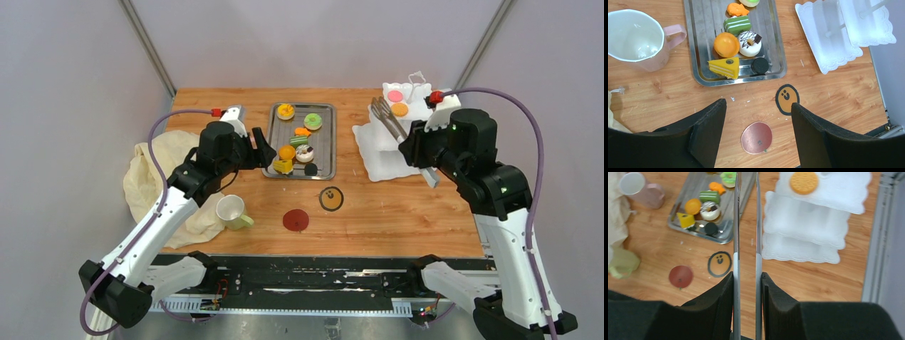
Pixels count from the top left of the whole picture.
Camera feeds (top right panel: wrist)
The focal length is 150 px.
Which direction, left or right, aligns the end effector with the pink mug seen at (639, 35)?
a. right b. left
b. left
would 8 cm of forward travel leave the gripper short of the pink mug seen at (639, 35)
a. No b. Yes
b. Yes
